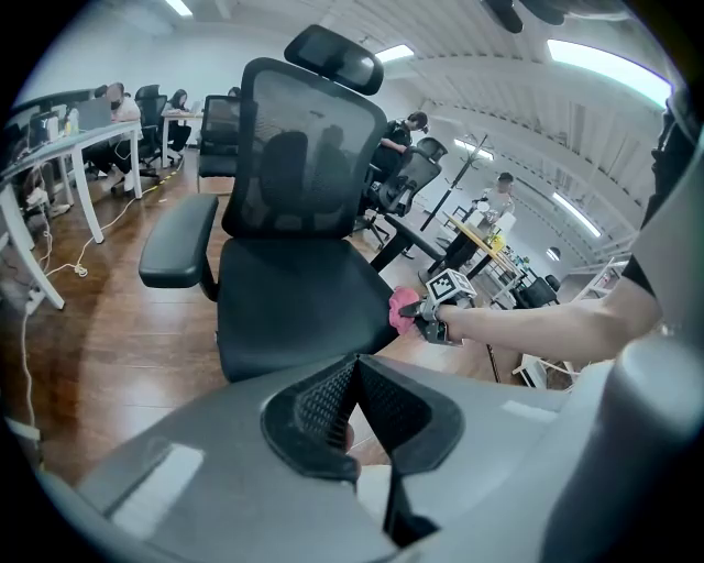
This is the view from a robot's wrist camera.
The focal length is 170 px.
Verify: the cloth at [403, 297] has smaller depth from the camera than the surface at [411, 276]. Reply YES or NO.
YES.
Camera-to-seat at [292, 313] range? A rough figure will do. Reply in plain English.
Looking through the camera, the seat at [292, 313] is about 353 millimetres away.
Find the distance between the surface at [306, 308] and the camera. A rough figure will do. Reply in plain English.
The surface at [306, 308] sits 379 millimetres from the camera.
